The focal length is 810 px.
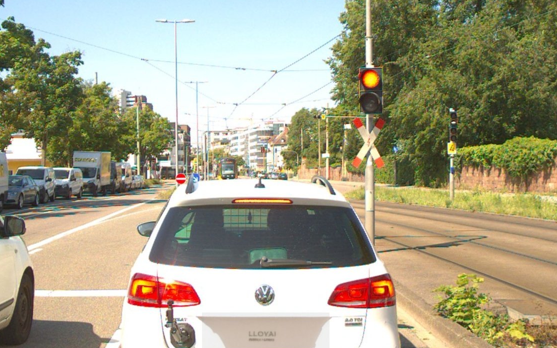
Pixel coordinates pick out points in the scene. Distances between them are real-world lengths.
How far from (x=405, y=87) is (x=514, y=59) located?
8557 millimetres

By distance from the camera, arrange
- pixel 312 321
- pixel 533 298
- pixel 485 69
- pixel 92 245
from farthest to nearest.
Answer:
pixel 485 69 → pixel 92 245 → pixel 533 298 → pixel 312 321

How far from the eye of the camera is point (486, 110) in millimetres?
51827

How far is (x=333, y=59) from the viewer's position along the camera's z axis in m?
63.3

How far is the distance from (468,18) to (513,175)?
2198cm

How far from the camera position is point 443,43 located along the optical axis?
53.5 meters

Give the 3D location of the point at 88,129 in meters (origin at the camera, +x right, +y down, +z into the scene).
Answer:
(-15.09, -3.34, 63.41)

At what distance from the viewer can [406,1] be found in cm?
5554

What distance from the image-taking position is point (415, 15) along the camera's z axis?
5913 cm

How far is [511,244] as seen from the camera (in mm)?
14943

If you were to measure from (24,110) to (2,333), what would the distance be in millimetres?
41165

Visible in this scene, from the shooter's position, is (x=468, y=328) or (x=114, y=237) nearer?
(x=468, y=328)

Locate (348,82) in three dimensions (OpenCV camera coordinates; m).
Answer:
(5.11, -6.37, 59.30)

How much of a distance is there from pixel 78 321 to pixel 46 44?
162 ft

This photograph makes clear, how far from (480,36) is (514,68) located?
9.46 feet

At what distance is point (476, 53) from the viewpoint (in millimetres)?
50441

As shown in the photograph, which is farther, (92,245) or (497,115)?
(497,115)

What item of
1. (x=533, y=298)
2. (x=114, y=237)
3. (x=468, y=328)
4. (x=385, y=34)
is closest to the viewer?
(x=468, y=328)

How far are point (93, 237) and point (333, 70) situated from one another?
4687cm

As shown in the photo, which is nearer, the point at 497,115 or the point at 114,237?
the point at 114,237

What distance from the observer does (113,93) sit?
73.2m

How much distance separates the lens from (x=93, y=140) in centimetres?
6378

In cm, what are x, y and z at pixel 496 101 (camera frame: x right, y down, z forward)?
(1385, -436, 5189)
